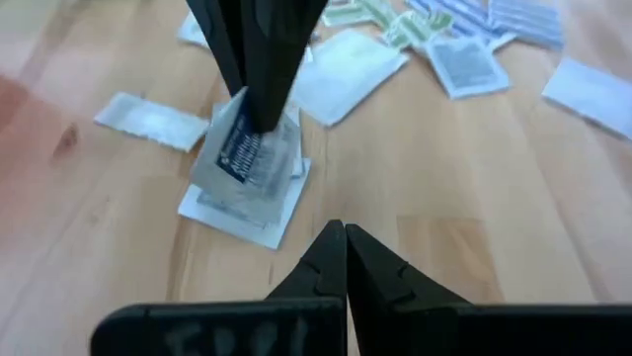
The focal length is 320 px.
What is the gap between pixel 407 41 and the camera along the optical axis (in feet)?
0.752

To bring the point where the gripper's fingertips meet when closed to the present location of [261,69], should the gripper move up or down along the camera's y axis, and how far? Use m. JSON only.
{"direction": "up", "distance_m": 0.059}

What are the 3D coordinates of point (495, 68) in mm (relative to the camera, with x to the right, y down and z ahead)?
(122, -77, 220)

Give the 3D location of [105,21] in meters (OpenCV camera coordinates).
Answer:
(-0.149, -0.111, 0.220)

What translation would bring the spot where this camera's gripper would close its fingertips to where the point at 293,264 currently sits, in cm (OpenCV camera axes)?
(-2.1, 1.8, 3.0)

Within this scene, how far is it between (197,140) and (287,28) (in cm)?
8.5

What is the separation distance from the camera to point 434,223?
155 mm

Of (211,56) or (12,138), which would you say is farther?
(211,56)

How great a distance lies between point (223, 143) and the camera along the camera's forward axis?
11.4cm

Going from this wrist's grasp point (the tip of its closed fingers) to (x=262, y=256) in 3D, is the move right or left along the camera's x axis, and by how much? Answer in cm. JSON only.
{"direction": "left", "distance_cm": 3.5}

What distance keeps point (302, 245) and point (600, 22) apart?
317 mm

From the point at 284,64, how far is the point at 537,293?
5.73 inches

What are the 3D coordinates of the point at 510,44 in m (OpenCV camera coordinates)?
(0.144, -0.102, 0.239)

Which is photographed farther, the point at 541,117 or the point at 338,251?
the point at 541,117

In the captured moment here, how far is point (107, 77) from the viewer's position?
0.630 ft

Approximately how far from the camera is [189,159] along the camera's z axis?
0.164 metres

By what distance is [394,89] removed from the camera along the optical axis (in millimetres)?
204

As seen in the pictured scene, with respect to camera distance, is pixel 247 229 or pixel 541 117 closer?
pixel 247 229

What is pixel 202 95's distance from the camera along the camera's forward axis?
0.622 ft

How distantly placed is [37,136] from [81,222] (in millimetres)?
62

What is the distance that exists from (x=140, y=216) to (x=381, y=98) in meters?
0.148

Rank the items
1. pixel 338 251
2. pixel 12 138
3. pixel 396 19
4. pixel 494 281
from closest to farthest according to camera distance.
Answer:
pixel 338 251, pixel 494 281, pixel 12 138, pixel 396 19

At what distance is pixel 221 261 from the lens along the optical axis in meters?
0.138

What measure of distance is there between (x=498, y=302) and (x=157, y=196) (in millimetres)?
162

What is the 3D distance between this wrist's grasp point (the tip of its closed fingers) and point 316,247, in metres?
0.027

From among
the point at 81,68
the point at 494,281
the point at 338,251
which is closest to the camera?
the point at 338,251

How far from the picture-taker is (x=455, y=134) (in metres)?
0.187
